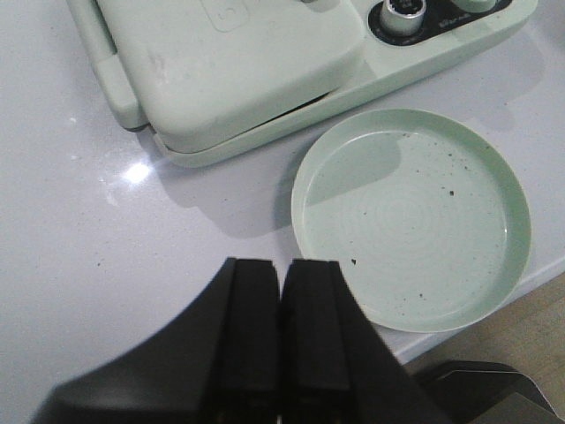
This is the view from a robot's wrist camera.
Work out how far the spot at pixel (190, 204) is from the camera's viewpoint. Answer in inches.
approx. 14.2 in

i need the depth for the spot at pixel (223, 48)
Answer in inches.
approx. 11.9 in

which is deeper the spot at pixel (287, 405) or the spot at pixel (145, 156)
the spot at pixel (145, 156)

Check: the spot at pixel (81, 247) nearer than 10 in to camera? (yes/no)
no

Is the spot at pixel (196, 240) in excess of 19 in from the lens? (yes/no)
no

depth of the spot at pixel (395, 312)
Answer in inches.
approx. 12.7 in

